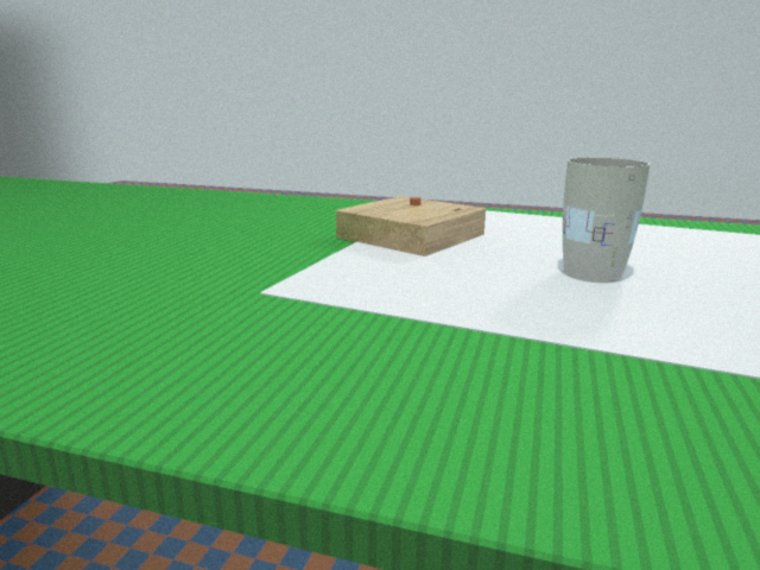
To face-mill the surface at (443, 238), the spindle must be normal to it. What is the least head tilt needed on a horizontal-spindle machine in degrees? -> 0
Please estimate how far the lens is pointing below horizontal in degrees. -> 19
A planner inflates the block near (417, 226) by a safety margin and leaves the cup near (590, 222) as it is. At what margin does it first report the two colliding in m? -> 0.128
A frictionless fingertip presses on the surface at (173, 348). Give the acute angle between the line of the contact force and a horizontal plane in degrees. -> 90
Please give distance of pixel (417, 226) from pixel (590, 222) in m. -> 0.177
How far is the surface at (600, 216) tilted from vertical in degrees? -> 3
